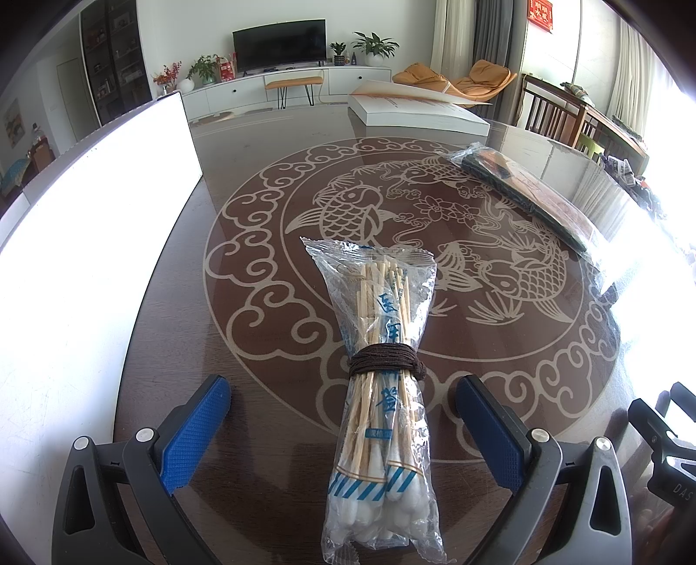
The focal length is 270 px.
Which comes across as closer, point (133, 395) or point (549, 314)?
point (133, 395)

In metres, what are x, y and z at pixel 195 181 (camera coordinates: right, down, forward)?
(-0.148, -0.121, 0.222)

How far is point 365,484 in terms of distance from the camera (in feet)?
0.218

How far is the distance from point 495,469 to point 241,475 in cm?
10.1

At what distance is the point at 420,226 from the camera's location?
18.1cm

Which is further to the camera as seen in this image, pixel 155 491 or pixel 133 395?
pixel 133 395

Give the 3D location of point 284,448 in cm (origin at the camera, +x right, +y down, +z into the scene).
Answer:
(-2.4, 6.3, 10.0)

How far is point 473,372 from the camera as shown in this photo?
0.119 metres

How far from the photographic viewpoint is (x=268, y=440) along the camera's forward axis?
102mm

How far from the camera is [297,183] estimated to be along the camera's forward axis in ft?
0.708

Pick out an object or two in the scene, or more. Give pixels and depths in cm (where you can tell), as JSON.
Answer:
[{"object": "long low white cabinet", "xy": [250, 91], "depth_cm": 193.8}, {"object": "long curtains", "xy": [460, 37]}, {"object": "flat-screen TV", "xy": [279, 44]}]

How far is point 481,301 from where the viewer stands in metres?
0.143

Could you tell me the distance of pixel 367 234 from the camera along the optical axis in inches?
6.90

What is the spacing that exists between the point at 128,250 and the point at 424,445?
0.616ft

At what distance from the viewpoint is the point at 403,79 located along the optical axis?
1.486m

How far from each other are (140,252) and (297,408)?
5.68 inches

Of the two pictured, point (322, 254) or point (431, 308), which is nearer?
point (322, 254)

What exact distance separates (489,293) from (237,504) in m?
0.175
